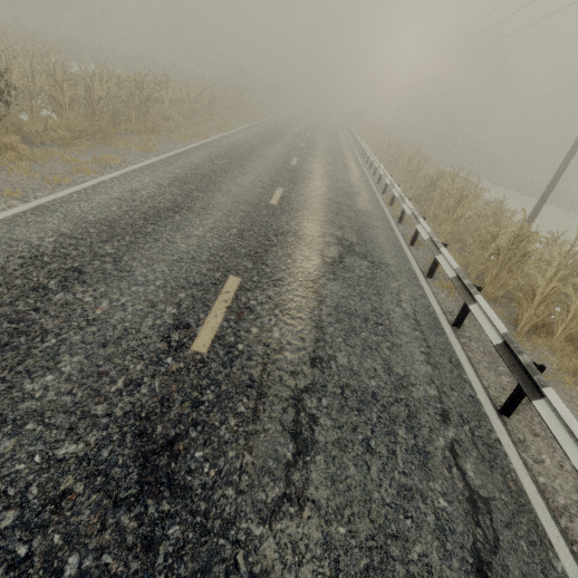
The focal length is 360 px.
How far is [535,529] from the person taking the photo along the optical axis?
3.20 metres

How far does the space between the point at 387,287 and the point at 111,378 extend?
4860mm

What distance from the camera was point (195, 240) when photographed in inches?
244

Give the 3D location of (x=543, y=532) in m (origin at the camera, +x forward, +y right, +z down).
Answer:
(3.20, 2.30, 2.19)

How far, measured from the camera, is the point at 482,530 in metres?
3.04

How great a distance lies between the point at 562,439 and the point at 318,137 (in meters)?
25.0

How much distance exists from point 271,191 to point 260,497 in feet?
27.6

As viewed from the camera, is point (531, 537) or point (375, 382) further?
point (375, 382)

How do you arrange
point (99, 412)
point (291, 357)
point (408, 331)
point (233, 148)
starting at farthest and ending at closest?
1. point (233, 148)
2. point (408, 331)
3. point (291, 357)
4. point (99, 412)

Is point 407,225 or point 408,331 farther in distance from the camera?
point 407,225

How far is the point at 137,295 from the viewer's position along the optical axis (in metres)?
4.53

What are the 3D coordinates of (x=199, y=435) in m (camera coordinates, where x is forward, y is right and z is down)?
(3.10, -0.74, 1.22)

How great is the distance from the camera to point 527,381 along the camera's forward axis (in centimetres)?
406

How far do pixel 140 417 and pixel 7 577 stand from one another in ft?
3.76

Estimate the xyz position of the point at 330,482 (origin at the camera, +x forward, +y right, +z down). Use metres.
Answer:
(3.04, 0.36, 1.60)

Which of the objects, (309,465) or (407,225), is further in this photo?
(407,225)

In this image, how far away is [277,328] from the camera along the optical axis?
4.63 meters

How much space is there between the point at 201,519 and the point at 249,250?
441 centimetres

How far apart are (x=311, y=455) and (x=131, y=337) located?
7.21ft

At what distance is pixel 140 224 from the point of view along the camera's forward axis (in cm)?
625

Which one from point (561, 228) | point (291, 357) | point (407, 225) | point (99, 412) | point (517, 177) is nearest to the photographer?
point (99, 412)

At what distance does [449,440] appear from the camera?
150 inches
